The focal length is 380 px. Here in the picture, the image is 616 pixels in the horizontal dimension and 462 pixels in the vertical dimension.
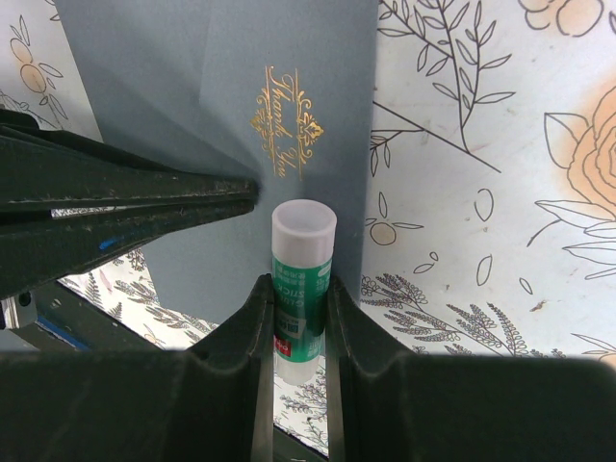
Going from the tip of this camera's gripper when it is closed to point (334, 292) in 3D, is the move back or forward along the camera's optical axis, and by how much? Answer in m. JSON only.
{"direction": "back", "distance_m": 0.025}

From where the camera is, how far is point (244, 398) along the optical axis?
47 mm

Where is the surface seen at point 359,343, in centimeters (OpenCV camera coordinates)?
(1.1, 2.4, 8.4)

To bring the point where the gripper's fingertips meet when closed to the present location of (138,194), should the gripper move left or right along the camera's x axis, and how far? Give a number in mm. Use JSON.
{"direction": "left", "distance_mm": 47}

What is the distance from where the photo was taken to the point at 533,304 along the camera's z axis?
12.4 cm

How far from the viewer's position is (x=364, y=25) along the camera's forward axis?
0.096 m

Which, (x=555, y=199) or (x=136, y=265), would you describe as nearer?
(x=555, y=199)

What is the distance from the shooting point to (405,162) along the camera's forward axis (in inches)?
4.45

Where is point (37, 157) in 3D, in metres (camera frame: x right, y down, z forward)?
(-0.066, -0.019, 0.091)

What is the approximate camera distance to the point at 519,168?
0.335 feet

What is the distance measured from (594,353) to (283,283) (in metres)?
0.107

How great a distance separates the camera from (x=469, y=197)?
0.112m

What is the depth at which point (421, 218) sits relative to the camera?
12.2cm

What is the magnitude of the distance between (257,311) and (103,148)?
0.285ft

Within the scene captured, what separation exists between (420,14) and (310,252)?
0.067m

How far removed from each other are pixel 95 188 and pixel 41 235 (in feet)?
0.056

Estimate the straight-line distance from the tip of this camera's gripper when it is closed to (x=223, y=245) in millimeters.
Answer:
40

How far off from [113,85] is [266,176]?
0.066 metres

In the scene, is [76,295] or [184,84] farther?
[76,295]

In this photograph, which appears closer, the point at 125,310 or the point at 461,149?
the point at 461,149

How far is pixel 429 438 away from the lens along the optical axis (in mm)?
29

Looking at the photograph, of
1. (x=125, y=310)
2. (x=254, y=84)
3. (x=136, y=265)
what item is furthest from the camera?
(x=125, y=310)

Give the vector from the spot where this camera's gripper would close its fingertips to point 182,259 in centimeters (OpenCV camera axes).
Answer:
(-5.8, -0.8, 2.9)

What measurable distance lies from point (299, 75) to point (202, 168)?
54 millimetres

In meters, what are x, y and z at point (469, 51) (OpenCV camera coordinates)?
(0.039, -0.045, 0.092)

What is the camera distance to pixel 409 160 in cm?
11.2

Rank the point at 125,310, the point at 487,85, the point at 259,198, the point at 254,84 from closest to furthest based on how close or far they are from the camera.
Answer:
1. the point at 487,85
2. the point at 254,84
3. the point at 259,198
4. the point at 125,310
